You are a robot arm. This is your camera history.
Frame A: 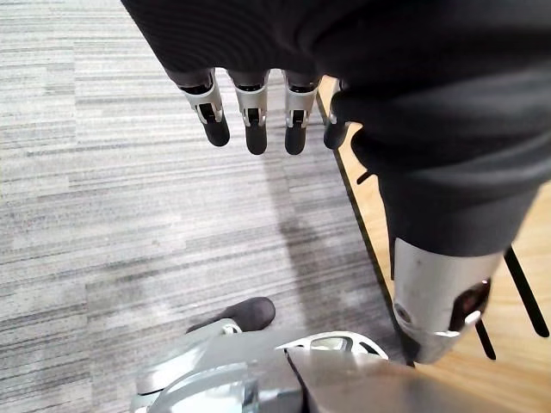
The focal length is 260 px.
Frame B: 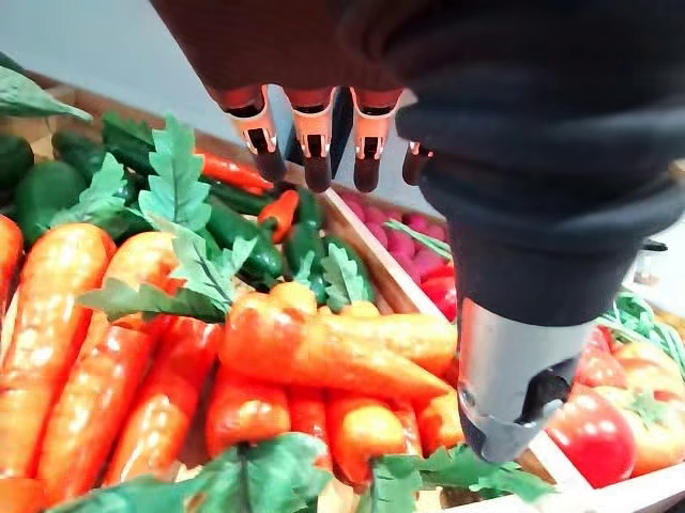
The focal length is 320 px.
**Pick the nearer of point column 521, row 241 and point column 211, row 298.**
Point column 521, row 241, I think.

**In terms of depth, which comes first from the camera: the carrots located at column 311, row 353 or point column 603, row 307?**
That's point column 603, row 307.

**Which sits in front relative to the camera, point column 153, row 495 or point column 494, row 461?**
Should be point column 494, row 461.

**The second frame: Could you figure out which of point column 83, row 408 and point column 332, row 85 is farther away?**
Looks like point column 83, row 408.

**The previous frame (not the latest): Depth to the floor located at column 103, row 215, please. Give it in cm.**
Maybe 55.0 centimeters.

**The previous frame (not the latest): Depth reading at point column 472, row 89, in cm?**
It's 4.5 centimeters away.

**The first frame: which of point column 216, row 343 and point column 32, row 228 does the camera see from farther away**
Point column 32, row 228 is further away.

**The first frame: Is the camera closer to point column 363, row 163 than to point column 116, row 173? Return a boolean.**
true

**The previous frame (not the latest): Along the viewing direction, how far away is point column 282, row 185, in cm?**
The camera is 64.6 centimeters from point column 282, row 185.

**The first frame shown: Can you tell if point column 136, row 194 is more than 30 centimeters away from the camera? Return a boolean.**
true

